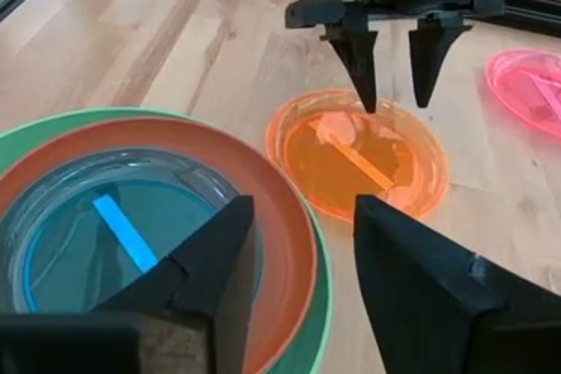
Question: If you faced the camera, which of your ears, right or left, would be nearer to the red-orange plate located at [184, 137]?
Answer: Right.

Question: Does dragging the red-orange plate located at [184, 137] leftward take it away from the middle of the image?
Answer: Yes.

